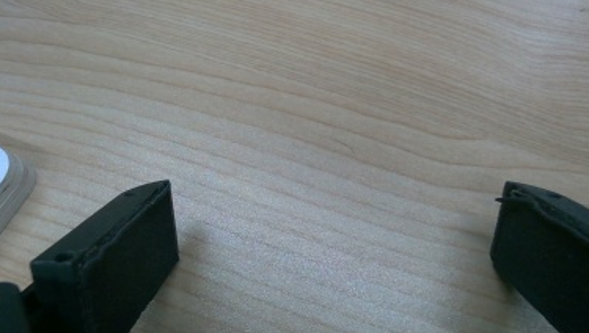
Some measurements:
- pixel (484,203) depth: 10.3cm
- pixel (142,110) ↔ pixel (333,192) distance: 7.4cm
- pixel (140,209) depth: 6.9cm
- range to pixel (118,277): 6.2cm
- camera distance pixel (333,192) minus pixel (68,245): 4.9cm
